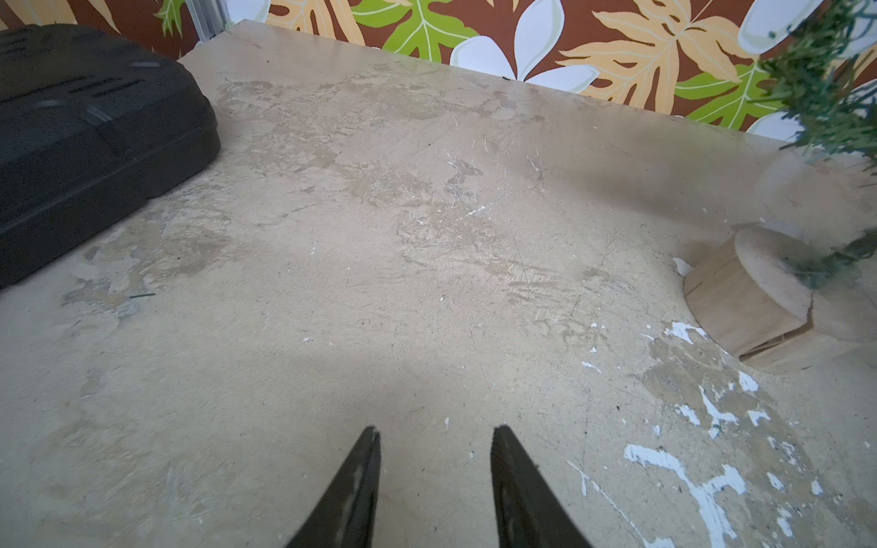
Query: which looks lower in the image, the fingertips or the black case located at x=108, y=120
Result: In the image, the fingertips appear lower than the black case located at x=108, y=120.
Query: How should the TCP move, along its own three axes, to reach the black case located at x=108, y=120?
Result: In the gripper frame, the offset from the fingertips to the black case located at x=108, y=120 is 200 mm to the left, 80 mm up and 143 mm forward.
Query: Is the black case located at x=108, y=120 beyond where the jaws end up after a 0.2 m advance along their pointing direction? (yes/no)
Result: No.
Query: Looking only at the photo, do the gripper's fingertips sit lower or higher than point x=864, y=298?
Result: The gripper's fingertips are lower in the photo.
